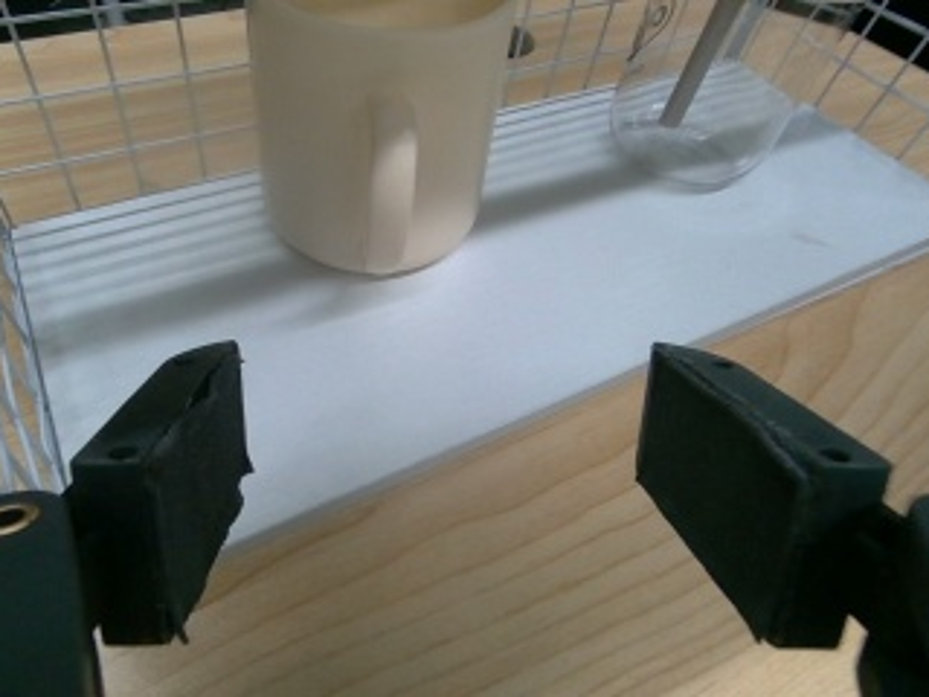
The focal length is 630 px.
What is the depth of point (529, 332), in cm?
22.3
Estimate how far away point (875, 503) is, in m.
0.066
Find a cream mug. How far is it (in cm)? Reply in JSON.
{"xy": [378, 71], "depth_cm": 16.8}
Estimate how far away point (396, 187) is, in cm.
16.6
